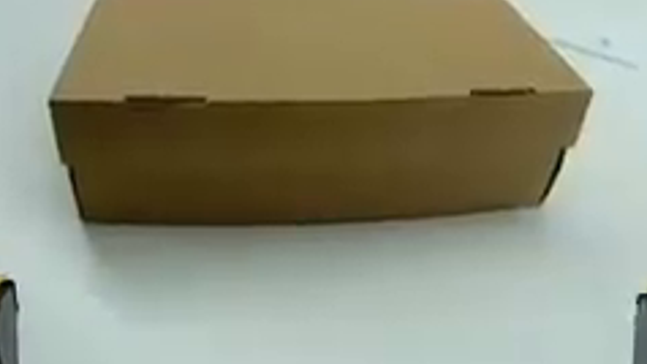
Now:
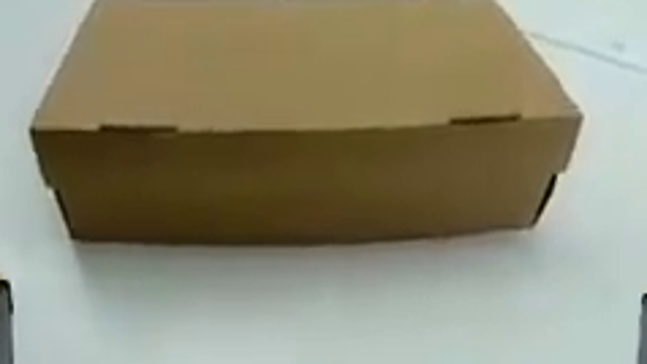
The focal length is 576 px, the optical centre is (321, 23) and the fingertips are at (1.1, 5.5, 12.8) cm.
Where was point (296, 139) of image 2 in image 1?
[317, 111]
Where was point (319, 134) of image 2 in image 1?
[340, 105]
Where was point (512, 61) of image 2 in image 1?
[519, 42]
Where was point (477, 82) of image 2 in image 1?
[488, 60]
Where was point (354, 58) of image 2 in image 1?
[369, 37]
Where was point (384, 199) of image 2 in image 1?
[398, 176]
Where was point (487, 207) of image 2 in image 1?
[498, 184]
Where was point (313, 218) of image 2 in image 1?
[327, 196]
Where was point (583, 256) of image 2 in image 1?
[586, 237]
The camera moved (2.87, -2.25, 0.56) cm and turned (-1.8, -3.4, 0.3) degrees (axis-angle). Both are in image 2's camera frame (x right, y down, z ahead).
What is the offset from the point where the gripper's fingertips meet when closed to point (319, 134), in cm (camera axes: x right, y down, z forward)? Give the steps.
In image 1: (340, 105)
Lens distortion: small
Corrected for the turn = (340, 105) rotated by (1.8, 3.4, -0.3) degrees = (375, 87)
Disparity in x = 375 − 319 = 56 px
Pixels from centre = 375 − 321 = 54 px
Depth = (focal length × move right − pixels from centre × move ahead) / disparity = (576 × 2.87 − 54 × 0.56) / 56 = (1653.12 − 30.24) / 56 = 1622.88 / 56 = 29.0 cm
Right of the camera = (x − centre x) × depth / focal length = (319 − 321) × 29.0 / 576 = -0.1 cm
Down from the camera = (y − centre y) × depth / focal length = (134 − 23) × 29.0 / 576 = 5.6 cm
Offset = (right, down, depth) − fingertips = (-0.1, 5.6, 29.0) − (1.1, 5.5, 12.8) = (-1.2, 0.1, 16.2) cm
Between the fingers? no
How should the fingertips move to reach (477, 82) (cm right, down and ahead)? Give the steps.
In image 1: (488, 60)
Lens distortion: small
Corrected for the turn = (488, 60) rotated by (1.8, 3.4, -0.3) degrees = (526, 41)
Disparity in x = 526 − 477 = 49 px
Pixels from centre = 526 − 321 = 205 px
Depth = (focal length × move right − pixels from centre × move ahead) / disparity = (576 × 2.87 − 205 × 0.56) / 49 = (1653.12 − 114.8) / 49 = 1538.32 / 49 = 31.4 cm
Right of the camera ≈ 8.7 cm
Down from the camera ≈ 3.3 cm
Offset = (right, down, depth) − fingertips = (8.7, 3.3, 31.4) − (1.1, 5.5, 12.8) = (7.6, -2.2, 18.6) cm
Between the fingers? no
